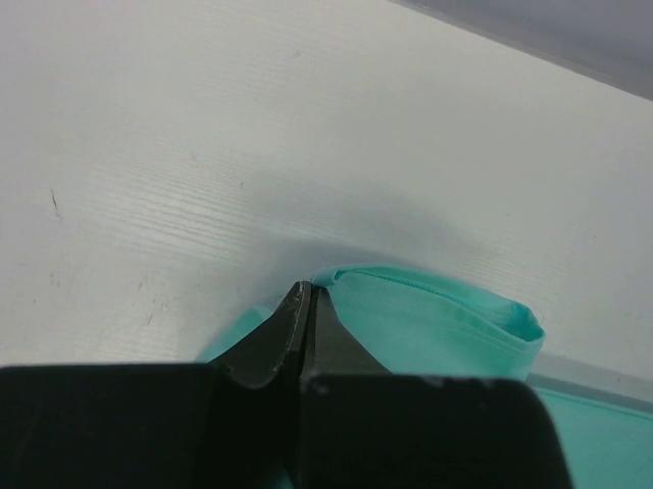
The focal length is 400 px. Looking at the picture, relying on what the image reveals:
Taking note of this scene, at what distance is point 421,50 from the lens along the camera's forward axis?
27.4cm

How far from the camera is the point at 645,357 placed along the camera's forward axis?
0.31 meters

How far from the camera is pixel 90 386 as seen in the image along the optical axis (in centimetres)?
3.2

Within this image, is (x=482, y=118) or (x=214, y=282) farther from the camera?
(x=482, y=118)

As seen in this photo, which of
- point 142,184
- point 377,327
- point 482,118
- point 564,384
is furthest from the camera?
point 564,384

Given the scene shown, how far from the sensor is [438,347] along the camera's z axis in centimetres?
24.2

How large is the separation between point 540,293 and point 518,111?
13.5 centimetres

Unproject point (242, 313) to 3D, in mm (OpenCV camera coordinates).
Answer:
(-54, 42, 265)

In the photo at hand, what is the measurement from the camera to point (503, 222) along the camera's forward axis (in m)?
0.29

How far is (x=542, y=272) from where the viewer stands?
296 millimetres

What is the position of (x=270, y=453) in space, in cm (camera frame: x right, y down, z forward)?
(-0.8, 3.1, 6.1)

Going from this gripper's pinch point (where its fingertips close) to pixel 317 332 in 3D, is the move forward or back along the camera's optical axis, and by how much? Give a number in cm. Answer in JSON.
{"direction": "back", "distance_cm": 5.3}

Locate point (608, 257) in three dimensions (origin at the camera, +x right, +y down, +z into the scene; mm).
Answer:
(218, 6, 304)

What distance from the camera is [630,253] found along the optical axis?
307 mm

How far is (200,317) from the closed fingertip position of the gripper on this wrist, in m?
0.14

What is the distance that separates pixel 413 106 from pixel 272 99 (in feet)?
0.32

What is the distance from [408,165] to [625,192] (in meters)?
0.17

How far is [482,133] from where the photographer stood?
0.931 feet

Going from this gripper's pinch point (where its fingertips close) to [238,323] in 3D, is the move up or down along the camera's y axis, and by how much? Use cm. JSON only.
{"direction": "down", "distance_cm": 3.2}

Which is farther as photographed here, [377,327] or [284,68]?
[284,68]

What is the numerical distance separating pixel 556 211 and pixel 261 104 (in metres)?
0.23

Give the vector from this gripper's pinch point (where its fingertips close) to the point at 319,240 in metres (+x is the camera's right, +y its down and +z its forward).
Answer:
(0.002, -0.023, 0.121)

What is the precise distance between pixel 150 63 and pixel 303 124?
102 mm

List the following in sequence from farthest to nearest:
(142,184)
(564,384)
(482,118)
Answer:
(564,384) → (482,118) → (142,184)

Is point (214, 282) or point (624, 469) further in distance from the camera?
point (624, 469)

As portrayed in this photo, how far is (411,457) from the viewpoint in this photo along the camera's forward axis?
2.9 centimetres

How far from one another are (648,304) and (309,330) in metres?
0.34
